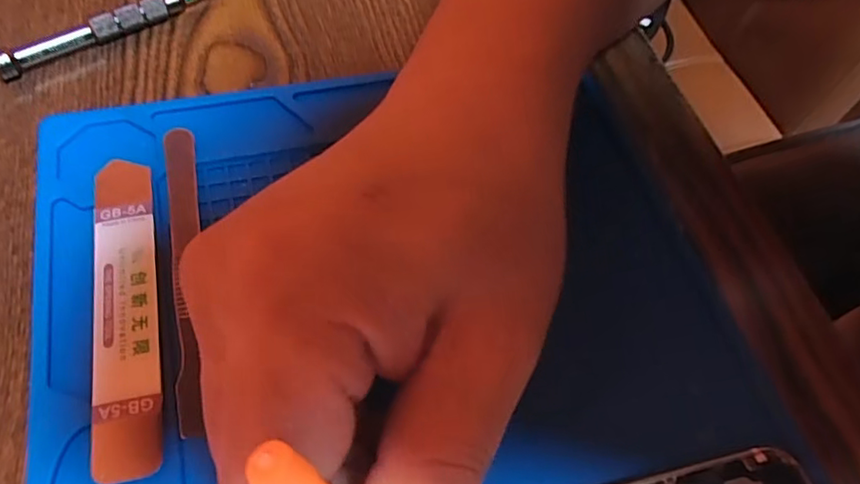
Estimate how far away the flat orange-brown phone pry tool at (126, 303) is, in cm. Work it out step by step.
Edges: (128, 161), (126, 481)
Actual size across the line of sight ≈ 10.5 cm
Size in pixels = √((128 − 126)² + (481 − 161)²) = 320 px
Focal length ≈ 570 px
Depth = focal length × actual size ÷ size in pixels = 570 × 10.5 ÷ 320 = 18.7 cm
